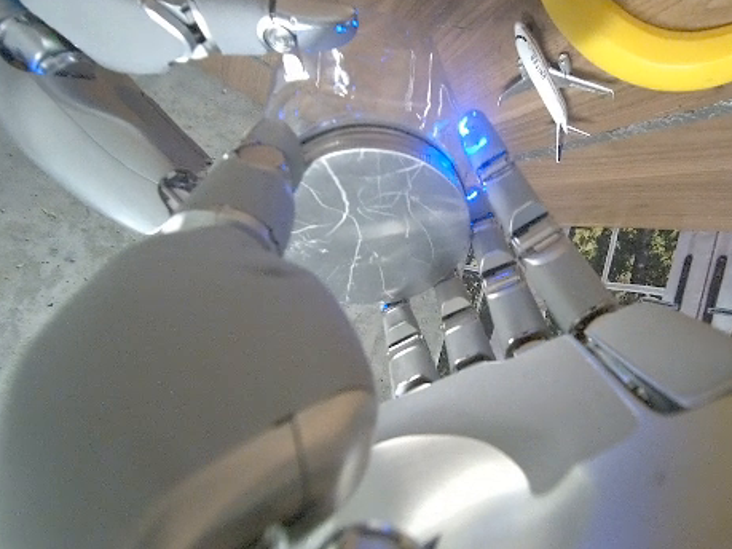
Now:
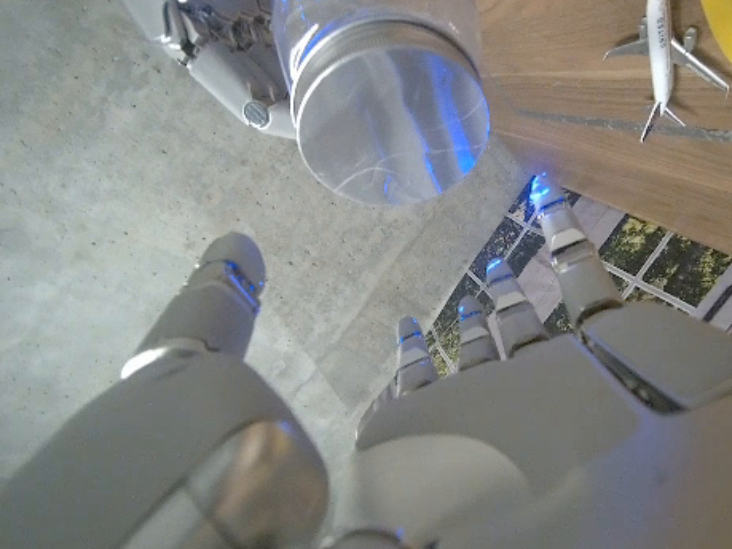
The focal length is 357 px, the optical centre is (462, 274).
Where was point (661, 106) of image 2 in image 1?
[562, 126]
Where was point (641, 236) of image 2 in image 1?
[592, 242]
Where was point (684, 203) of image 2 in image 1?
[617, 199]
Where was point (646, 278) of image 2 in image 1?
[611, 278]
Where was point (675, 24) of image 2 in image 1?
[547, 56]
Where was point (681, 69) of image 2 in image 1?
[567, 90]
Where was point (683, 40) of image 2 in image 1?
[559, 66]
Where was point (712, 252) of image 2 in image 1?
[658, 233]
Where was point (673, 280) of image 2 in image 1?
[636, 270]
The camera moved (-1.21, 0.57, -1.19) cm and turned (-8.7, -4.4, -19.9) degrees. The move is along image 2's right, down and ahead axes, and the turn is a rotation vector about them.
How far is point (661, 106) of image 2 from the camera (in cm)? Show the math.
In image 1: (562, 126)
Lens distortion: small, but non-square pixels can throw off triangulation
Depth ~ 36.7 cm
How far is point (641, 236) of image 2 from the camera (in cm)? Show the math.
In image 1: (592, 242)
Lens distortion: small
Without the rotation = (592, 242) rotated by (8.7, 4.4, 19.9) degrees = (639, 239)
Shift in y = 239 - 236 = 3 px, too small to triangulate
Depth ~ 69.0 cm
